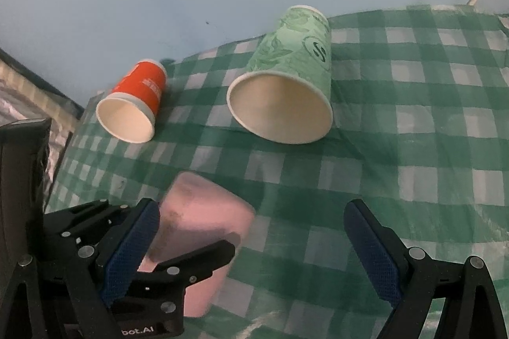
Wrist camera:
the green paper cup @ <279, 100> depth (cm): 22.5
